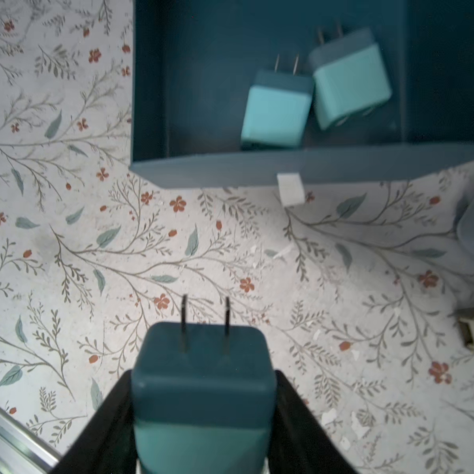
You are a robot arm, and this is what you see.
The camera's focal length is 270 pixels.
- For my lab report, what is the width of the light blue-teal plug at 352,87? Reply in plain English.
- The light blue-teal plug at 352,87 measures 4.2 cm across.
